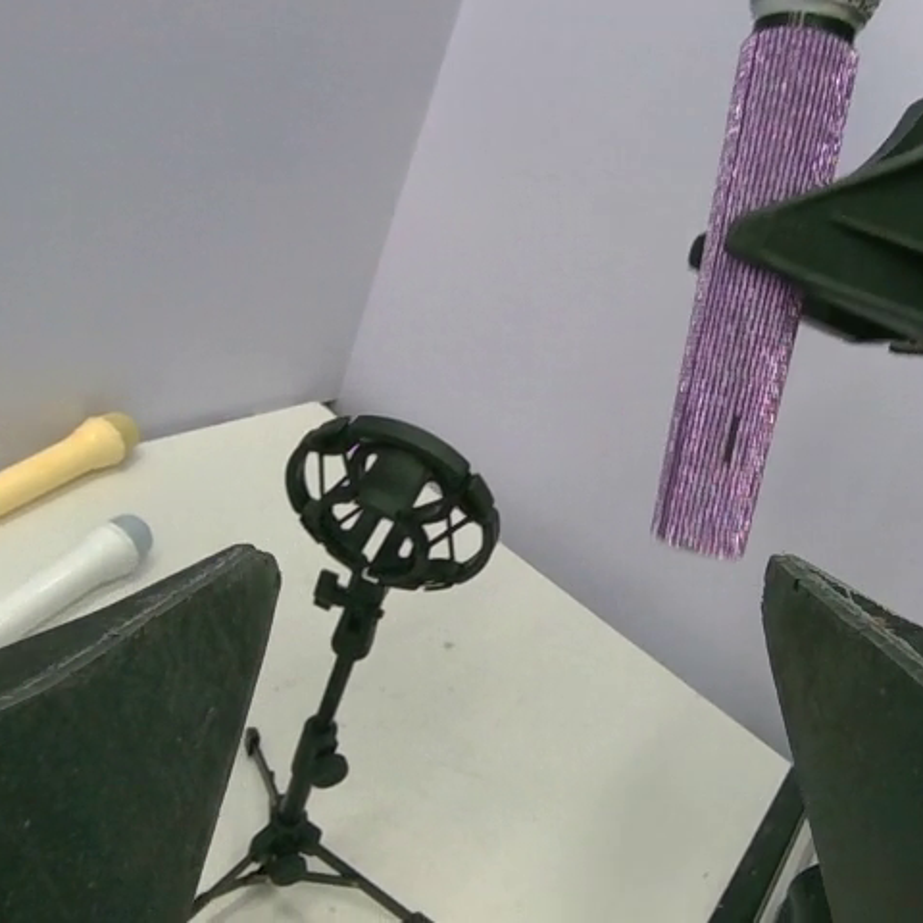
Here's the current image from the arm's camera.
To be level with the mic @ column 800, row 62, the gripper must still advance 19.7 centimeters.
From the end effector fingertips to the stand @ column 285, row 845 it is 44.4 centimeters.
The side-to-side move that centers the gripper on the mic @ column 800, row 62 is 8.8 centimeters to the right.
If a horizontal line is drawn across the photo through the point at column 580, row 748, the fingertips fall above it.
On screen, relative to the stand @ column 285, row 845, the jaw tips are higher.
